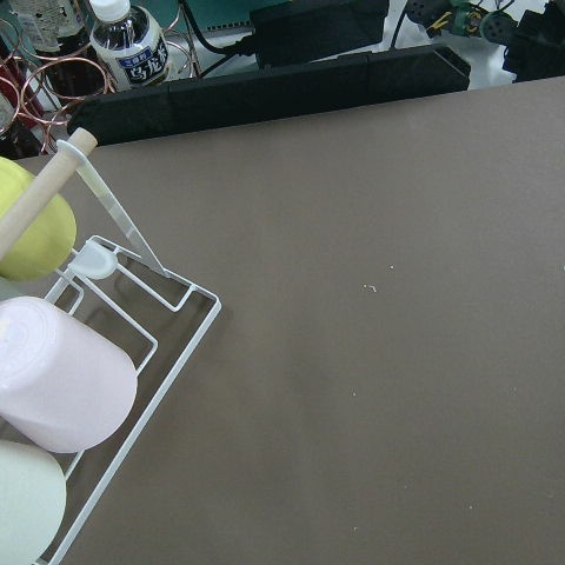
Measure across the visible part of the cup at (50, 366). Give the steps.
Real size: about 6.4 cm
Edges: (12, 424), (80, 322)
Size in pixels = sqrt((80 - 12)^2 + (424 - 322)^2) = 123 px
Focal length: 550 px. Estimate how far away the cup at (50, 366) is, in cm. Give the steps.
Distance = focal length * real size / size in pixels = 550 * 6.4 / 123 = 28.6 cm
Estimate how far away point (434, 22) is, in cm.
67.3
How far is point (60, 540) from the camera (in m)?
0.388
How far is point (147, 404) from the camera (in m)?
0.426
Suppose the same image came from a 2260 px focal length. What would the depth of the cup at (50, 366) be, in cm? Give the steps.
Distance = focal length * real size / size in pixels = 2260 * 6.4 / 123 = 117.6 cm
